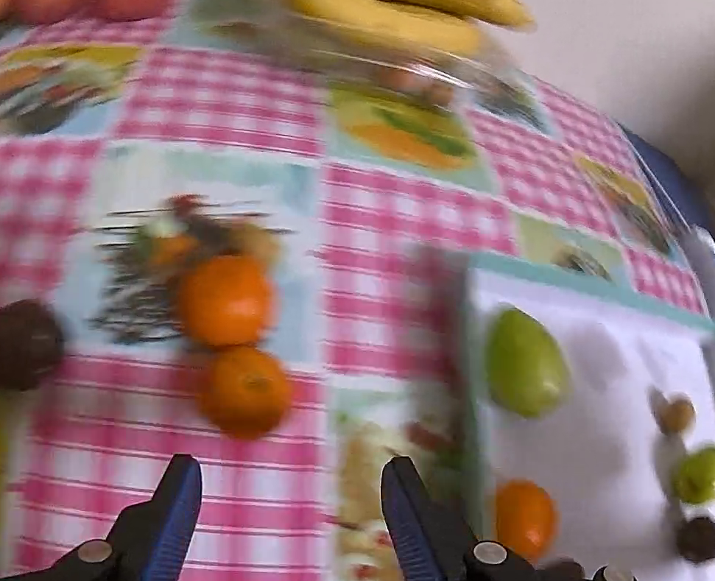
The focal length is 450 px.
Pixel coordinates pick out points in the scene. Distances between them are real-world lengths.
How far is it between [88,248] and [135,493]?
0.383ft

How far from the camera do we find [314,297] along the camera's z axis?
0.214 meters

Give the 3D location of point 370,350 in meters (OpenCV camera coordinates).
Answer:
(0.006, 0.028, 0.209)

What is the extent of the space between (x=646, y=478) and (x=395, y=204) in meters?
0.231

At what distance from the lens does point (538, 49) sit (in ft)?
1.426

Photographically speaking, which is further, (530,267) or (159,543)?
(530,267)

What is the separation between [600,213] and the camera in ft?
1.100

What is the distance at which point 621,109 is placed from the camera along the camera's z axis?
19.40 inches

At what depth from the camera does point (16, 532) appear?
0.117 meters

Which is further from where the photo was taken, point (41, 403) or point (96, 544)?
point (41, 403)

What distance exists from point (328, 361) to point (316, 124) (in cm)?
15.5

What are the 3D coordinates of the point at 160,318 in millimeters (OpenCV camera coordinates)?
(-85, 11, 183)

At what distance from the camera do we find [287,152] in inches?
9.89

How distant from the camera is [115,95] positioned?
0.239 m

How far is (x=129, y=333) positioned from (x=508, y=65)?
318 mm

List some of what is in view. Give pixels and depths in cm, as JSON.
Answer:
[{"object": "dark brown fruit", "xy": [9, 344], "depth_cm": 12.8}]

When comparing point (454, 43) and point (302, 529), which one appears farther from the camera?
point (454, 43)

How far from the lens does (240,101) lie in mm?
265
